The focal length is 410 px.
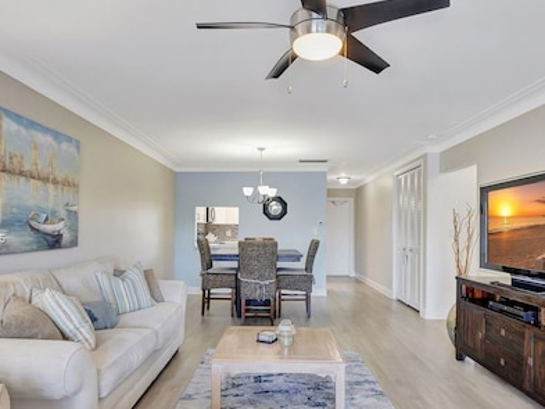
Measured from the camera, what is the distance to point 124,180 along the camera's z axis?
5.15 m

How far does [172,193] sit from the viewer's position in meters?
7.65

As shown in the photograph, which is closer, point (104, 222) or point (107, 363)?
point (107, 363)

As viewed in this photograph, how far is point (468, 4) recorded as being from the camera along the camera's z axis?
2297mm

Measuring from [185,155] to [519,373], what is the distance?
5416 millimetres

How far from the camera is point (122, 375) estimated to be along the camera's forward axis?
2315 mm

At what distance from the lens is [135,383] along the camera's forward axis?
8.66 ft

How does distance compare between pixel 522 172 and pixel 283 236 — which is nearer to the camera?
pixel 522 172

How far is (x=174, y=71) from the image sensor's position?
3.23 meters

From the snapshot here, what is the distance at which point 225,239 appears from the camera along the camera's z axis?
7941mm

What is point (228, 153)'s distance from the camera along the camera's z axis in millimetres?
6457

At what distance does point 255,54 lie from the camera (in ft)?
9.58

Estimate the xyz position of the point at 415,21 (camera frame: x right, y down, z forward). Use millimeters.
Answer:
(829, -1052, 2474)

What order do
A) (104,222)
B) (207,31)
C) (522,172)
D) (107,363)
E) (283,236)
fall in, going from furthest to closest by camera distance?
(283,236)
(104,222)
(522,172)
(207,31)
(107,363)

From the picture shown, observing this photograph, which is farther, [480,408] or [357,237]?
[357,237]

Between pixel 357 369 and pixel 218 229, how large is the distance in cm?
488

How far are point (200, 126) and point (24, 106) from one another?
6.61ft

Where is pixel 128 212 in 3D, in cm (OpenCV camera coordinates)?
(-186, 12, 527)

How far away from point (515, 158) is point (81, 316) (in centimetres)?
392

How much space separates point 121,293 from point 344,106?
2.72 m

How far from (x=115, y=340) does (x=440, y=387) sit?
8.13 ft

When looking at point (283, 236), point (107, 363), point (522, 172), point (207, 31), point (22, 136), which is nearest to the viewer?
point (107, 363)

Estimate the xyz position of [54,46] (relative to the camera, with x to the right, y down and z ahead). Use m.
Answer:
(-1.45, -1.04, 2.81)
